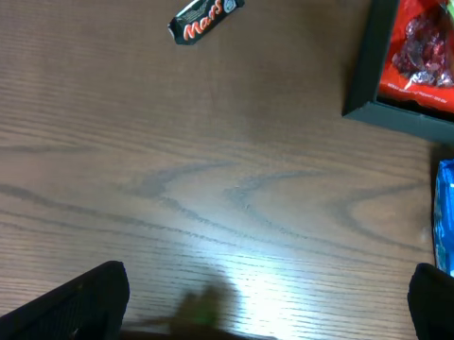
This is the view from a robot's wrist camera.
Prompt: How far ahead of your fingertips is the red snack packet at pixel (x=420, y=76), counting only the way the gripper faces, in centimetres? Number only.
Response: 22.9

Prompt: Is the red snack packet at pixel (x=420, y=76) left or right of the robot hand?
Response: right

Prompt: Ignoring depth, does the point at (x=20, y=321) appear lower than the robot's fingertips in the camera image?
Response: yes

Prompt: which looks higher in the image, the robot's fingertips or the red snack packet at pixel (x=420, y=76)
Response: the red snack packet at pixel (x=420, y=76)

